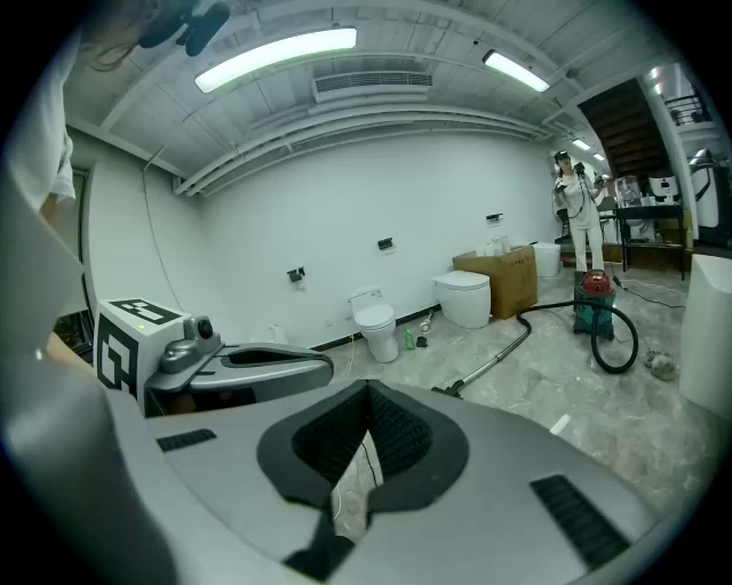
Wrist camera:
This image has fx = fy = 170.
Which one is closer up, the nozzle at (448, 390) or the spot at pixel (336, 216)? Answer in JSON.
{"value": "nozzle at (448, 390)"}
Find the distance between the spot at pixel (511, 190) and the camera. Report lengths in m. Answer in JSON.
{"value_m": 2.194}
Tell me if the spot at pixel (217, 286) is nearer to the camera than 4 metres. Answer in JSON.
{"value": true}
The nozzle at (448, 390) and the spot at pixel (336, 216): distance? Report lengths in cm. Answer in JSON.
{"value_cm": 203.5}
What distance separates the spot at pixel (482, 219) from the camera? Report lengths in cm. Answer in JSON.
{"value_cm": 219.9}
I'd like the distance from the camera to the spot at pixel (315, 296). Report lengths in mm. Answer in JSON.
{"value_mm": 2087}
